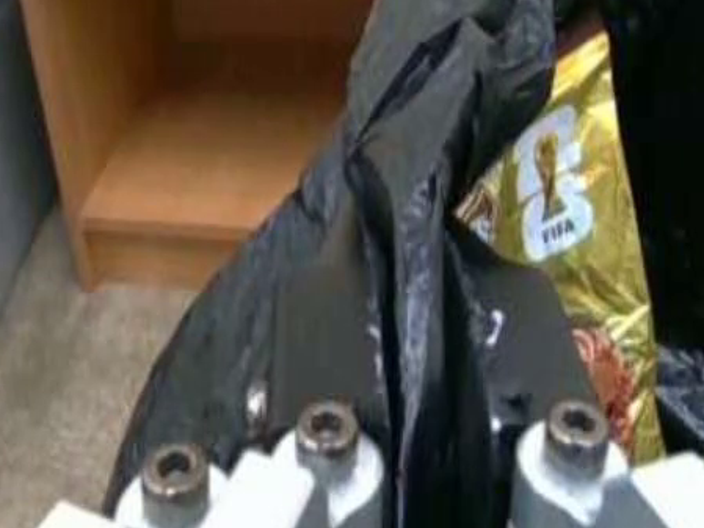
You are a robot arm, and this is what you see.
Estimate depth: pixel (x=347, y=282). Measure in cm. Roughly is fine. Tell me briefly.

Close to 12 cm.

Okay, pixel (x=49, y=409) versus pixel (x=341, y=257): which one's closer to the camera? Tell me briefly.

That's pixel (x=341, y=257).

please estimate depth for pixel (x=425, y=168)
Measure in cm. Roughly is fine. Tell me briefly.

It's about 12 cm away.

Looking at this photo, what's the depth of pixel (x=55, y=212), in cm? Roughly is fine. Tell me briefly.

I'd say 81 cm.

What depth does the camera see pixel (x=552, y=368) at, in cm? Roughly is fine. Tell me briefly.

It's 11 cm away.

Distance of pixel (x=433, y=132) from the lens, in cm? Roughly is fine. Tell me briefly.

The depth is 13 cm.

